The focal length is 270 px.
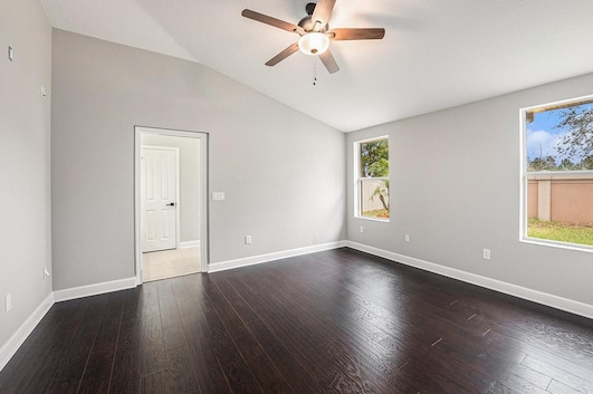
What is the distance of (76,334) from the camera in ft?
8.52

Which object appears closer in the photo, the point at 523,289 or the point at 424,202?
the point at 523,289

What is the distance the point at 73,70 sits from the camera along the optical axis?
3322mm

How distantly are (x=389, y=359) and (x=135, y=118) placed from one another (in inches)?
153

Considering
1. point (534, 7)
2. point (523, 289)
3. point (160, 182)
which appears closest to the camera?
point (534, 7)

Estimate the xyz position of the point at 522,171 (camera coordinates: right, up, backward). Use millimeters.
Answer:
(2589, 297, -2856)

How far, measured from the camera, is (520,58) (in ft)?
7.56

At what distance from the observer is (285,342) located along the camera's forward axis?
231cm

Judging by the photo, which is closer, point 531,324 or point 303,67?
point 531,324

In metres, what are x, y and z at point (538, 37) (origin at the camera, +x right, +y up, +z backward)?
(2.03, 1.34, -2.02)

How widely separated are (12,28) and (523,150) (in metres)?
4.92

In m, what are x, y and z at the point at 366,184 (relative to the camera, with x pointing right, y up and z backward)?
(1.41, 0.25, -5.19)

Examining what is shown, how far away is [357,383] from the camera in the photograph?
178 centimetres

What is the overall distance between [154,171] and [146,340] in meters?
3.85

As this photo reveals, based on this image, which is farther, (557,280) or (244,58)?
(244,58)

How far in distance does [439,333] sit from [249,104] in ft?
12.9

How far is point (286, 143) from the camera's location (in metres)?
4.75

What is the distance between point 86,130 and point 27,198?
1134 millimetres

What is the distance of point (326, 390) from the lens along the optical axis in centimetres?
174

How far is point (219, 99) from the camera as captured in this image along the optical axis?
4.16 m

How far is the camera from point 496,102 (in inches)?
119

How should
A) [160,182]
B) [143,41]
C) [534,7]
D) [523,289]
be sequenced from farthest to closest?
[160,182], [143,41], [523,289], [534,7]

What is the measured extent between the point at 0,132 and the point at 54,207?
4.65ft
